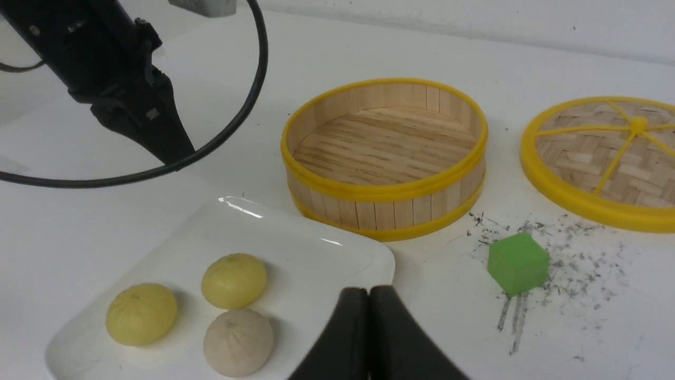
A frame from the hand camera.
**Question:** how much further is the point at (577, 163) than the point at (127, 120) from the cam
A rough figure will do.
**Answer:** 151 mm

**Question:** Which of these two is further from the camera: the point at (551, 324), the point at (568, 79)?
**Answer:** The point at (568, 79)

**Question:** Is the point at (347, 122) nearer the camera than the point at (148, 347) is?
**Answer:** No

**Question:** The point at (542, 181) — depth? A rough figure will do.
**Answer:** 488 mm

